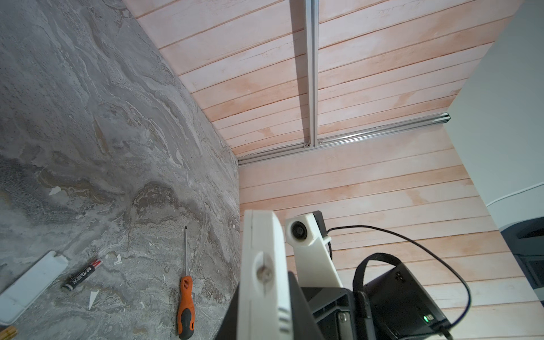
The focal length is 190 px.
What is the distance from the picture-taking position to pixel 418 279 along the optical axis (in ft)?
2.184

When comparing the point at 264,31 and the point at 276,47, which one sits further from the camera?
the point at 276,47

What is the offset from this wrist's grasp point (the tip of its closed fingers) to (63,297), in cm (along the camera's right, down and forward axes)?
(-22.7, 7.7, 11.9)

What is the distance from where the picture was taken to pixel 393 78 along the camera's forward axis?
65.0 centimetres

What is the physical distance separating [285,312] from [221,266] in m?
0.584

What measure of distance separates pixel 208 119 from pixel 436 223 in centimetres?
92.8

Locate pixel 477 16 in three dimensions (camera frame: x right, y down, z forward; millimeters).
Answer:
(562, -396, 509)

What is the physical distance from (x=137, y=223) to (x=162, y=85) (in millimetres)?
304

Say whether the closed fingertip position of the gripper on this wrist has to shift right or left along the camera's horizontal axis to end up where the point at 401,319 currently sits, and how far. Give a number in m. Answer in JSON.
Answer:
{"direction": "right", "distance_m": 0.140}

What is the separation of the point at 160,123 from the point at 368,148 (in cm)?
82.1

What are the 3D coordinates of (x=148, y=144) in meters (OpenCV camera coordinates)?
(-0.232, -0.057, 0.375)

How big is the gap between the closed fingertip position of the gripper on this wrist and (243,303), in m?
0.036

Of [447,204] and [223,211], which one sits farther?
[447,204]

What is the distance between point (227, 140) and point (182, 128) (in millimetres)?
337

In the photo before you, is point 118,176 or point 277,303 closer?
point 277,303

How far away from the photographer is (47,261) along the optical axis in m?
0.203

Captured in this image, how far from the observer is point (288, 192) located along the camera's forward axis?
0.880 meters

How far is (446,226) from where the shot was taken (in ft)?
2.297

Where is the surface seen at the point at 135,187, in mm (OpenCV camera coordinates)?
(-226, 19, 329)

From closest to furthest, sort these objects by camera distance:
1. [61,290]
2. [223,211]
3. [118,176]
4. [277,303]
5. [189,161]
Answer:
[277,303] < [61,290] < [118,176] < [189,161] < [223,211]

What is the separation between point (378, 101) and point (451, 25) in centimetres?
25.2

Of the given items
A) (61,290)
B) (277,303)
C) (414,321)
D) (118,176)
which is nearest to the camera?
(277,303)

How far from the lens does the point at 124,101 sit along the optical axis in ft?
1.111

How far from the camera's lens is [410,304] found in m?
0.194

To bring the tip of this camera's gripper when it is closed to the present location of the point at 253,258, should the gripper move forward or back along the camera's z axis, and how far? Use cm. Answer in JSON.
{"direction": "back", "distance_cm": 2.3}

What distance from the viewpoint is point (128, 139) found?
333 mm

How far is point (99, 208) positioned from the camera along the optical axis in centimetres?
26.7
